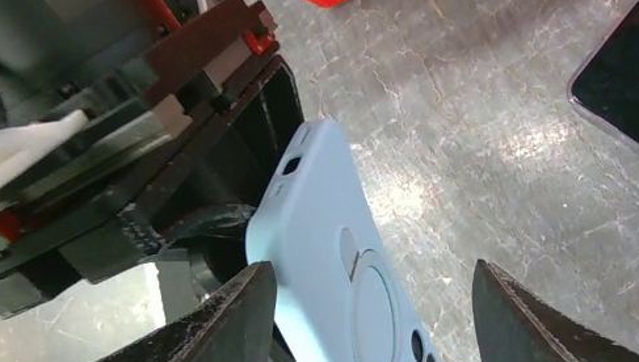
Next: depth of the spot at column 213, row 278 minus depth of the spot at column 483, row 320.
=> 0.044 m
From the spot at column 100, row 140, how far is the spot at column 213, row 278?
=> 0.069 m
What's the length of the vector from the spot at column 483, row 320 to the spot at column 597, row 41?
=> 0.310 m
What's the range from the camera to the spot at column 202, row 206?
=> 0.143 m
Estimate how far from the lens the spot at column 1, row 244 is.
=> 0.128 m
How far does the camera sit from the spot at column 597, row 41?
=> 0.368 m
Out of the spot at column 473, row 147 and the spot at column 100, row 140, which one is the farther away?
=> The spot at column 473, row 147
